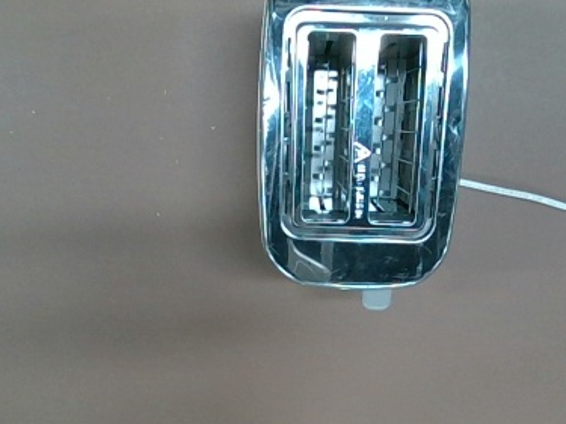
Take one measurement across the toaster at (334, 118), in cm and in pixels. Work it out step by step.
Real span ≈ 15.6 cm
Opposite edges: (258, 114), (464, 126)
Span in the image = sqrt((464 - 258)^2 + (126 - 114)^2) = 206 px
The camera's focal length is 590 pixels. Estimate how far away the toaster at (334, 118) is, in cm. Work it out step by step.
Distance = focal length * real span / span in the image = 590 * 15.6 / 206 = 44.7 cm
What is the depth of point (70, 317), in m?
0.661
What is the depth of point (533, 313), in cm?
66.0
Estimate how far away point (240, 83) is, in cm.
59.9
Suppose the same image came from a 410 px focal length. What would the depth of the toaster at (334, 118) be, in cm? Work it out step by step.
Distance = focal length * real span / span in the image = 410 * 15.6 / 206 = 31.0 cm
